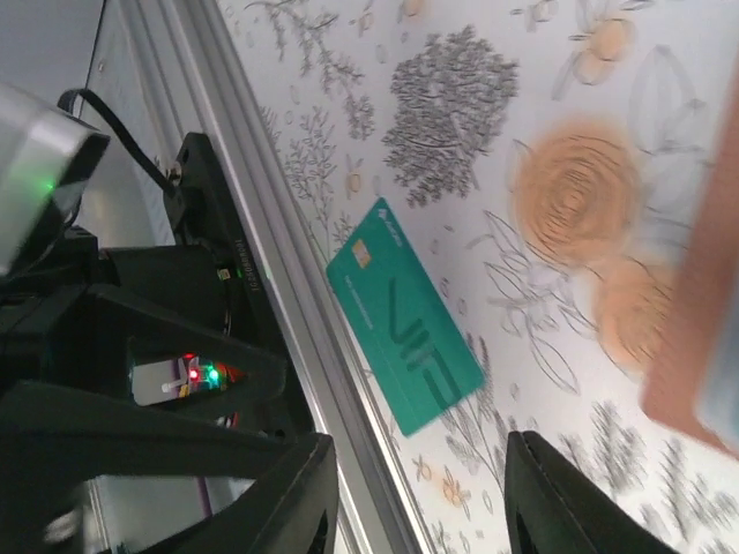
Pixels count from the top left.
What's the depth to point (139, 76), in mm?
386 mm from the camera.

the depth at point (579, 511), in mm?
Roughly 59 mm from the viewpoint.

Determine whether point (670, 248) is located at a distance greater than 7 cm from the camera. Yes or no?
yes

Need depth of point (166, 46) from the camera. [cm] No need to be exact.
The camera is 35 cm from point (166, 46).

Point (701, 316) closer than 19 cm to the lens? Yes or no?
yes

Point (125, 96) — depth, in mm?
It's 421 mm away.

